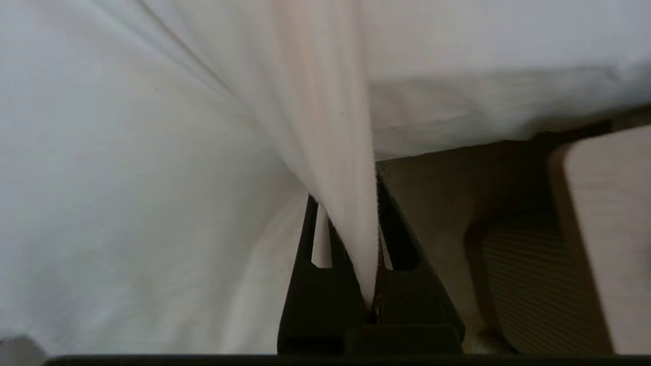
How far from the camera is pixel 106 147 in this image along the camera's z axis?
0.185 meters

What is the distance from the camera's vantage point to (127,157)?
0.606ft
